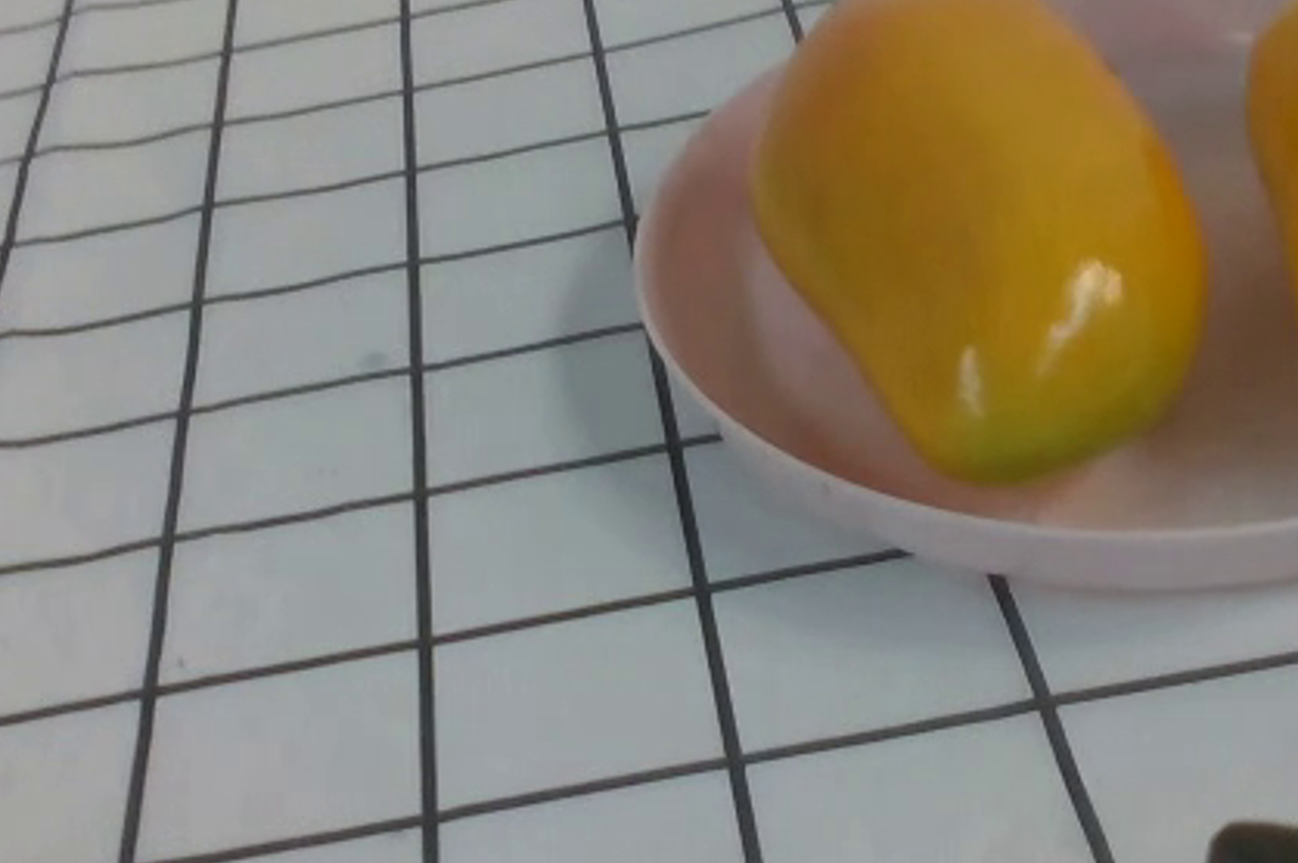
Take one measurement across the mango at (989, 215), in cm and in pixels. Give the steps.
Real size ≈ 6.1 cm
Edges: (832, 334), (1138, 105)
Apparent size = sqrt((1138 - 832)^2 + (334 - 105)^2) = 382 px
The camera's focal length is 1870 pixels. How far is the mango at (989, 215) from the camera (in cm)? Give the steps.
Depth = focal length * real size / apparent size = 1870 * 6.1 / 382 = 29.9 cm
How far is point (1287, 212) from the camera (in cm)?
31.0
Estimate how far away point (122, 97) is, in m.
0.490
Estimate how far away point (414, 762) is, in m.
0.298
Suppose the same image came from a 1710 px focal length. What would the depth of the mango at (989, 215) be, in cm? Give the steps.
Depth = focal length * real size / apparent size = 1710 * 6.1 / 382 = 27.3 cm
